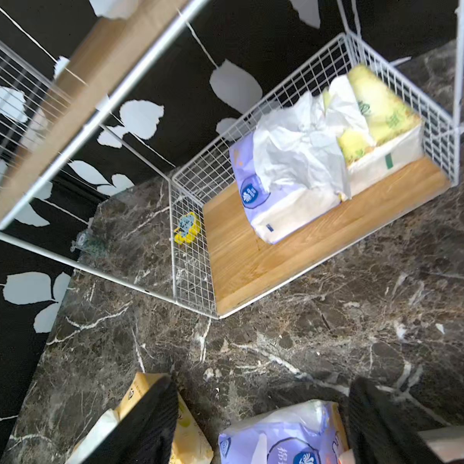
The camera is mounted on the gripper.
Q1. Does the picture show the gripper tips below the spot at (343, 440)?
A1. No

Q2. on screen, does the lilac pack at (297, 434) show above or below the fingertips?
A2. Below

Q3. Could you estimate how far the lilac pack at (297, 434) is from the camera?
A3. 207 mm

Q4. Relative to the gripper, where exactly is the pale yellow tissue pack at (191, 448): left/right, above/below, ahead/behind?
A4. Left: 71 mm, down: 215 mm, forward: 87 mm

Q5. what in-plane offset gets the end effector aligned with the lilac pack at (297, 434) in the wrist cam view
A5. Right: 30 mm, down: 134 mm

